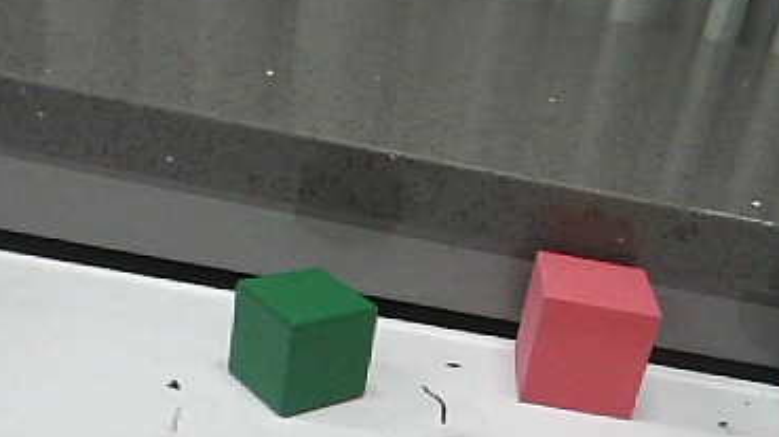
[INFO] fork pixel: fork not found
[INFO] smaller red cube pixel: <590, 332>
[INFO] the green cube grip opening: 2.6 inches
